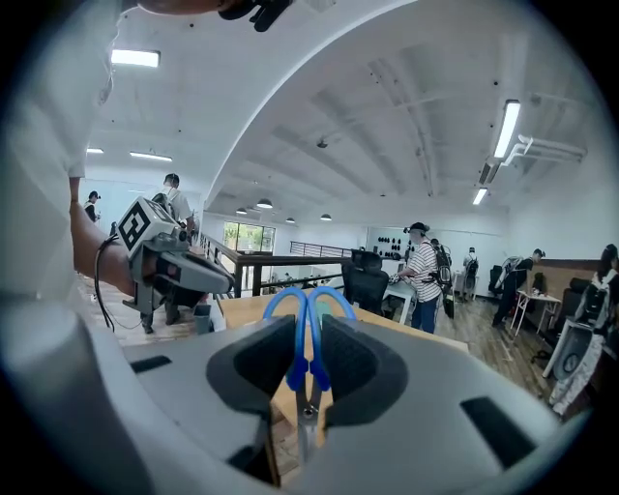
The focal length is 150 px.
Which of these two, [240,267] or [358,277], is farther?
[358,277]

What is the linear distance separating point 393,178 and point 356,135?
2.319 m

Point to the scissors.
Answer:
(309, 333)

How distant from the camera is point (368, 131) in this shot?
2.500 m

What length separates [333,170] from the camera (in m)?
4.367

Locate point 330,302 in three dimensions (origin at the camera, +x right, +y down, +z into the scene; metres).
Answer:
(0.164, 0.421, 1.041)

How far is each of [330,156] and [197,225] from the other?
166.98 inches

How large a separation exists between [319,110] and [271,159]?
229.5cm

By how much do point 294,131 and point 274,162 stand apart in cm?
156.3

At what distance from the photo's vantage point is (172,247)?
0.185 metres

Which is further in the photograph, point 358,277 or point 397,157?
point 397,157

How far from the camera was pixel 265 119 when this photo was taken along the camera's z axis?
3.155ft

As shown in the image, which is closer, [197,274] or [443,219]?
[197,274]

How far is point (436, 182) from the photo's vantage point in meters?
3.300

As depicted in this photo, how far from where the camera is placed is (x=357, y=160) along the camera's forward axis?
3.688 meters

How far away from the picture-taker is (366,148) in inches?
116.81

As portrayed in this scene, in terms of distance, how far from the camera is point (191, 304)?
192 millimetres

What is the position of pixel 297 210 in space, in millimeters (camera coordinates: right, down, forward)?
(-545, -1783, 7226)
